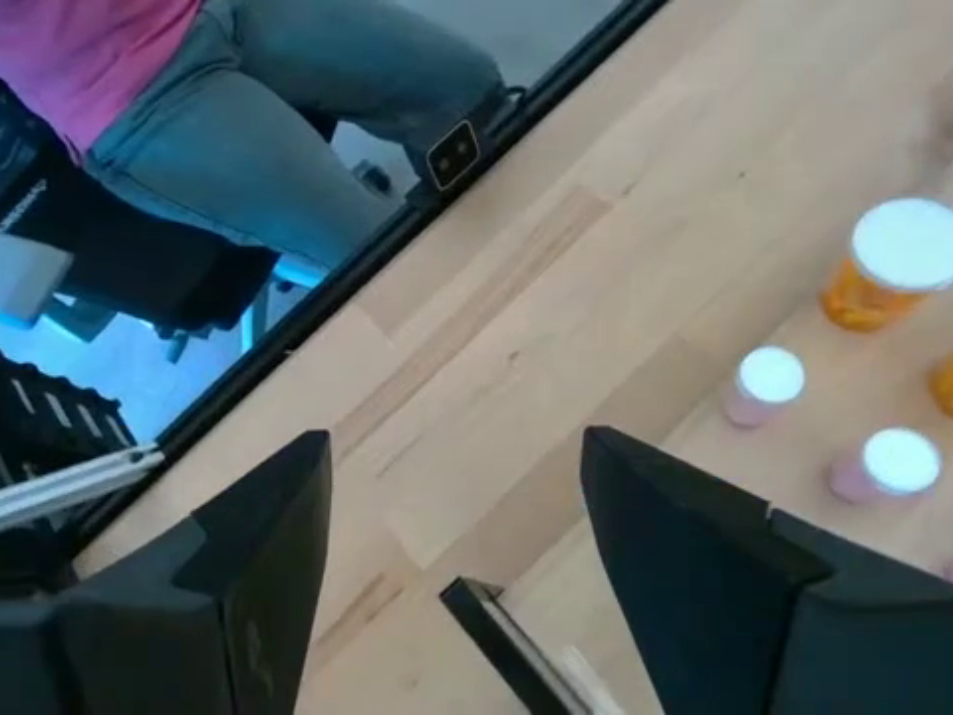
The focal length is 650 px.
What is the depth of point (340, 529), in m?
0.437
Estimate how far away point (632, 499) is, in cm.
8.7
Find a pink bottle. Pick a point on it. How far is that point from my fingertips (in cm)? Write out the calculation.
Where the fingertips would meet: at (463, 467), depth ≈ 10.9 cm
Pink bottle: at (890, 469), depth ≈ 26.6 cm
Forward = object depth - fingertip depth = 26.6 - 10.9 = 15.7 cm
Right of the fingertips ≈ 19.4 cm
Down from the fingertips ≈ 2.9 cm
Straight-line distance = √(forward² + right² + down²) = √(15.7² + 19.4² + 2.9²) = 25.1 cm
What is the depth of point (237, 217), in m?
0.850
